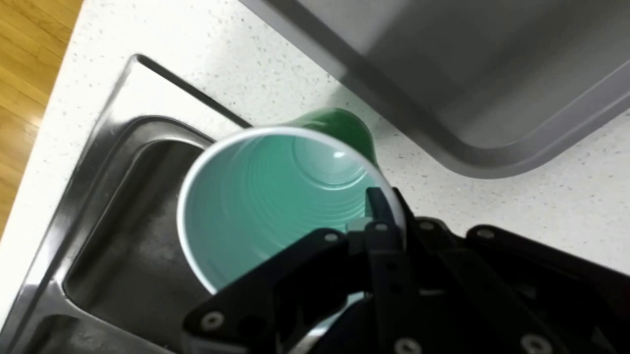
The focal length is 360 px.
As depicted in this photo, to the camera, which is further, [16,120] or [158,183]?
[16,120]

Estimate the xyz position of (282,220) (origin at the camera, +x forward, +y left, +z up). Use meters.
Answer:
(0.216, 0.021, -0.029)

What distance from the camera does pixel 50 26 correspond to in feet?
3.607

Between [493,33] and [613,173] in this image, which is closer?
[493,33]

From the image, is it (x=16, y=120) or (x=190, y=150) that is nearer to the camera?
(x=190, y=150)

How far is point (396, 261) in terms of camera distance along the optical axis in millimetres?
99

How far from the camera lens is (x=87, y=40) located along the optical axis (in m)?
0.265

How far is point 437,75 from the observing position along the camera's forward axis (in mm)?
255

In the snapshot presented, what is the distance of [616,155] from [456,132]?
127 mm

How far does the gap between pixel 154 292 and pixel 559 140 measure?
48.4 cm

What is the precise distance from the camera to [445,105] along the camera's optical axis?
0.876ft

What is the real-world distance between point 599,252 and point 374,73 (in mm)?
280

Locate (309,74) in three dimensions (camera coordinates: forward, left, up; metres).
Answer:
(0.266, 0.006, 0.073)

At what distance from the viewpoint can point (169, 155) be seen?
332 millimetres

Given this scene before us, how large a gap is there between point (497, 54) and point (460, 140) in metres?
0.068

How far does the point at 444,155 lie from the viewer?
0.275m

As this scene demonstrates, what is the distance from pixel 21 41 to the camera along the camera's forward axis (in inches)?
44.71
